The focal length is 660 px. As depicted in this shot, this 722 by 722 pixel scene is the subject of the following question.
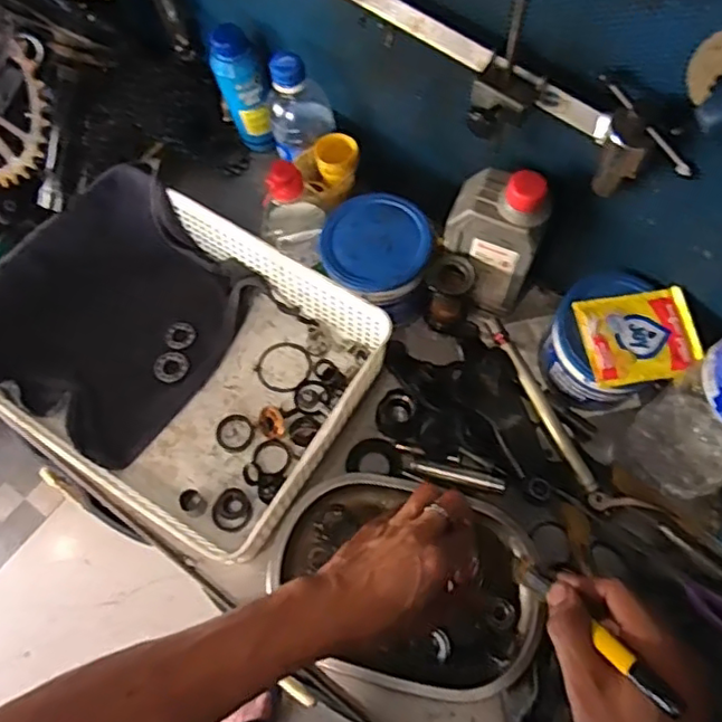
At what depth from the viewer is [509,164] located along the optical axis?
21.29 inches

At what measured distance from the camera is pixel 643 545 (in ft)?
1.924

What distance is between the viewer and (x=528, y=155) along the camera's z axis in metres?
0.527

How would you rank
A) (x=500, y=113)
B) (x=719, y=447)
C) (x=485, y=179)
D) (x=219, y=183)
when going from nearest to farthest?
1. (x=500, y=113)
2. (x=485, y=179)
3. (x=719, y=447)
4. (x=219, y=183)

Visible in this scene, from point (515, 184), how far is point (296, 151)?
0.249 metres

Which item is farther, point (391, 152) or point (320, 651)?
point (391, 152)

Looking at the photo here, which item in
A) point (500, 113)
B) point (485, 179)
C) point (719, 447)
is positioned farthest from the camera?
point (719, 447)

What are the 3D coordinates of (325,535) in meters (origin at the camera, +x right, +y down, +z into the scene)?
(-0.030, 0.152, 0.586)

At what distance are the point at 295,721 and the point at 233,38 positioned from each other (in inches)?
46.53

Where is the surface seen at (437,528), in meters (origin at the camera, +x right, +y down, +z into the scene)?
(0.059, 0.126, 0.506)

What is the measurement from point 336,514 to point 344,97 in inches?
15.60

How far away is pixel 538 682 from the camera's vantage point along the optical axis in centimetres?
51.4

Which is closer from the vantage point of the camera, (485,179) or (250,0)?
(485,179)

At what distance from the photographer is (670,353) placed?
0.543m

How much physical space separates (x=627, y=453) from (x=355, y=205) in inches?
13.42

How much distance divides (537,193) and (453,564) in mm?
301

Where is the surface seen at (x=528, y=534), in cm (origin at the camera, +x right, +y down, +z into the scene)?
(14.7, 15.2, 58.1)

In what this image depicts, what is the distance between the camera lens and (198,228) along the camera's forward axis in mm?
662

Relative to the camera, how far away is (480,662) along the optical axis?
536 mm

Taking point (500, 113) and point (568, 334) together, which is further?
point (568, 334)

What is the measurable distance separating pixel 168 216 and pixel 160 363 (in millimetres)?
146

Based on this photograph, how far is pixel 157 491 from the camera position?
596 millimetres

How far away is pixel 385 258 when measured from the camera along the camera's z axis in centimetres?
59.7
